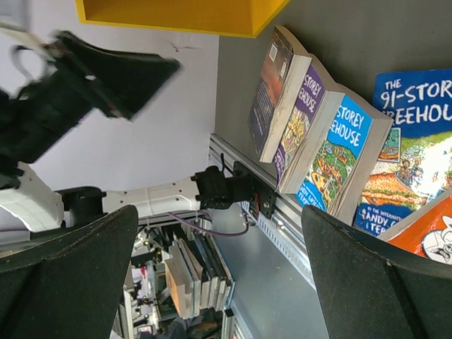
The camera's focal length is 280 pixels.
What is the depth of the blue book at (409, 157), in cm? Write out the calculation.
Physical size: about 16.1 cm
Edges: (401, 220), (422, 71)
Size in pixels = sqrt((422 - 401)^2 + (220 - 71)^2) = 150 px
Distance from the camera = focal length * physical size / size in pixels = 280 * 16.1 / 150 = 30.1 cm
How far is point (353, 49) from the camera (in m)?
0.38
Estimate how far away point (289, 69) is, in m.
0.42
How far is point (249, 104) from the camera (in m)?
0.66
